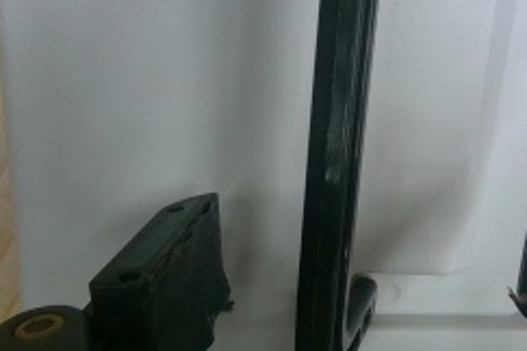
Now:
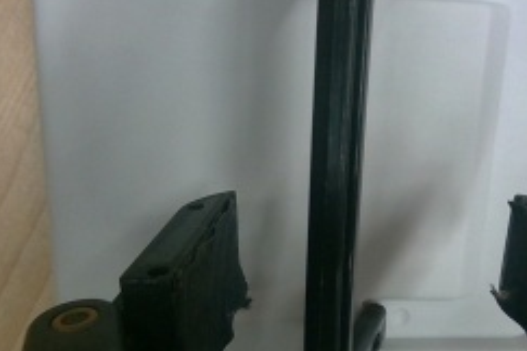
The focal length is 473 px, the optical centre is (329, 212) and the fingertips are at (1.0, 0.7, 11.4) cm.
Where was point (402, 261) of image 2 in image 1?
[395, 236]
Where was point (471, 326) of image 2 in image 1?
[466, 303]
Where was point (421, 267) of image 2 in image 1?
[415, 241]
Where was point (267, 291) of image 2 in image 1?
[251, 263]
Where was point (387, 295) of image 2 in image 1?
[377, 269]
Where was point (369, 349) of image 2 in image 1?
[360, 325]
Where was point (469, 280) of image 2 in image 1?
[464, 255]
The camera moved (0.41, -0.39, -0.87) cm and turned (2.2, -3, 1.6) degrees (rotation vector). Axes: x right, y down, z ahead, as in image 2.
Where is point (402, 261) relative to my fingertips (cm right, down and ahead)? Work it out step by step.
Same point in image 1: (395, 236)
Lens distortion: small
Corrected for the turn = (395, 236) rotated by (-2.2, 3, -1.6) degrees = (422, 252)
Parallax in x = 422 - 402 = 20 px
Pixels from centre = 422 - 329 = 93 px
Depth = (focal length * move right - pixels from centre * move ahead) / parallax = (473 * 0.41 - 93 * (-0.87)) / 20 = (193.93 - (-80.91)) / 20 = 274.84 / 20 = 13.7 cm
Right of the camera = (x - centre x) * depth / focal length = (402 - 329) * 13.7 / 473 = 2.1 cm
Down from the camera = (y - centre y) * depth / focal length = (261 - 212) * 13.7 / 473 = 1.4 cm
Offset = (right, down, depth) - fingertips = (2.1, 1.4, 13.7) - (1.0, 0.7, 11.4) = (1.1, 0.7, 2.3) cm
Between the fingers? no
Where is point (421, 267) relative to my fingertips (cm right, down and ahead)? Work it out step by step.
Same point in image 1: (415, 241)
Lens distortion: small
Corrected for the turn = (415, 241) rotated by (-2.2, 3, -1.6) degrees = (442, 257)
Parallax in x = 442 - 421 = 21 px
Pixels from centre = 442 - 329 = 113 px
Depth = (focal length * move right - pixels from centre * move ahead) / parallax = (473 * 0.41 - 113 * (-0.87)) / 21 = (193.93 - (-98.31)) / 21 = 292.24 / 21 = 13.9 cm
Right of the camera = (x - centre x) * depth / focal length = (421 - 329) * 13.9 / 473 = 2.7 cm
Down from the camera = (y - centre y) * depth / focal length = (267 - 212) * 13.9 / 473 = 1.6 cm
Offset = (right, down, depth) - fingertips = (2.7, 1.6, 13.9) - (1.0, 0.7, 11.4) = (1.7, 0.9, 2.5) cm
Between the fingers? no
